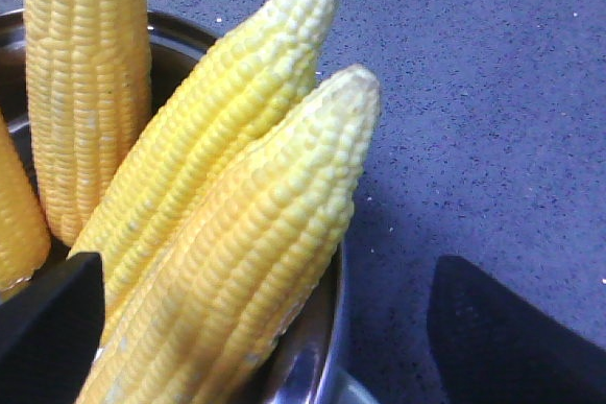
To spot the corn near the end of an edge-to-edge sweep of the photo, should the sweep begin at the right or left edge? Right
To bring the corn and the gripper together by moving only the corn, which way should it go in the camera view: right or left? Right
